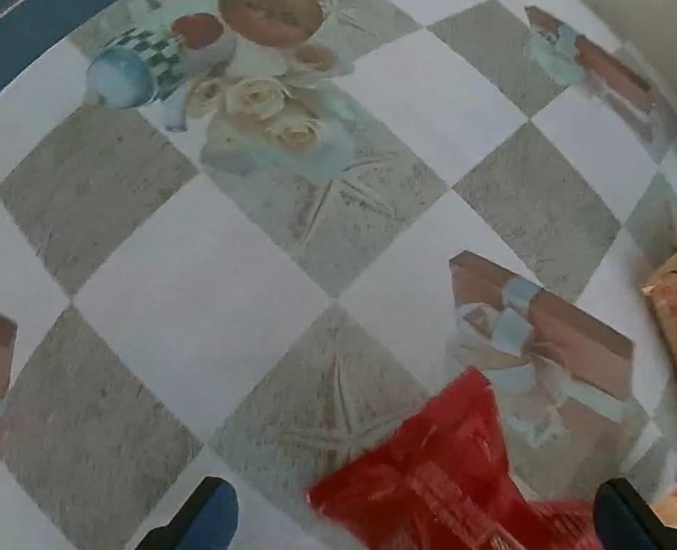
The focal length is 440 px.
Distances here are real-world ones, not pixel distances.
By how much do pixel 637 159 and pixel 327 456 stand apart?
8.20 inches

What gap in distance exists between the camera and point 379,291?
0.143 meters

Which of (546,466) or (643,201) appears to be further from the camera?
(643,201)

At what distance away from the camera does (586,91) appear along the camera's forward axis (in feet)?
0.623

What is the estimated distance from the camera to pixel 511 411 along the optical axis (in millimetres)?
139

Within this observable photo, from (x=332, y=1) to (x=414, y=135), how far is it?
3.28 inches

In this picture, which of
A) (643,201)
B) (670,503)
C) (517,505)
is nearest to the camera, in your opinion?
(517,505)

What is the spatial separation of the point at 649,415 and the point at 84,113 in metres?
0.269

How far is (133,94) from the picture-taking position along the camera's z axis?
5.85 inches

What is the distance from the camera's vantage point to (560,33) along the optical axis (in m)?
0.199

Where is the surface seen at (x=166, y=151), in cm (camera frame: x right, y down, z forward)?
(-6.3, -4.6, 14.4)

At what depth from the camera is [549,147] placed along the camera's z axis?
17.3cm

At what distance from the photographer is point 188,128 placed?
14.8cm

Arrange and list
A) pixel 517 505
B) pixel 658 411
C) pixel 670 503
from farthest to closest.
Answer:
pixel 658 411 → pixel 670 503 → pixel 517 505

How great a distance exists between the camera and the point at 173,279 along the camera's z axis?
0.134 metres

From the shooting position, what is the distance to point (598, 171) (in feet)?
0.576

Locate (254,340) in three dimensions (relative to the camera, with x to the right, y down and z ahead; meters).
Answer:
(-0.026, 0.020, 0.133)

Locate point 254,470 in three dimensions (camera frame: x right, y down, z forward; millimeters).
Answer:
(-28, 58, 122)

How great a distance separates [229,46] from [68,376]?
0.137m

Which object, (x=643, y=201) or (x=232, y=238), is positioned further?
(x=643, y=201)

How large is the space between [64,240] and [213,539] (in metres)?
0.109

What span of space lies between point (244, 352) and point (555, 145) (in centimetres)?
15.7

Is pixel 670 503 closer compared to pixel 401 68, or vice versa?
pixel 670 503
